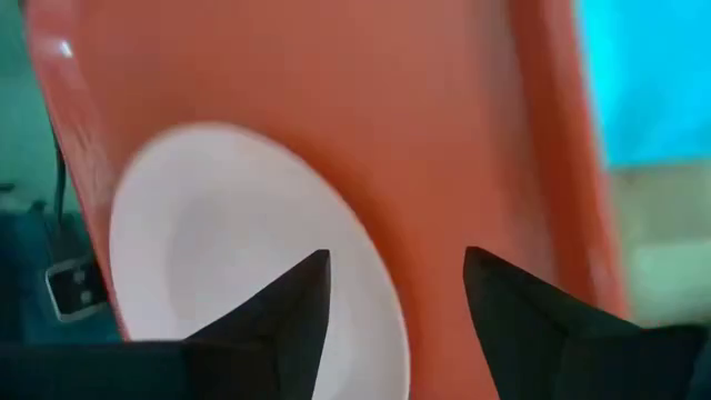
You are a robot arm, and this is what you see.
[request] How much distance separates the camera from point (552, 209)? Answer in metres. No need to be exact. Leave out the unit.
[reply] 0.15
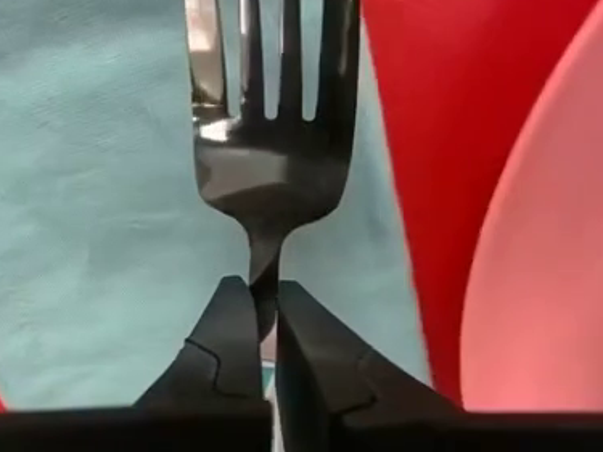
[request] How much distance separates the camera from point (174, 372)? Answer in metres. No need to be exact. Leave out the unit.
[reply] 0.07
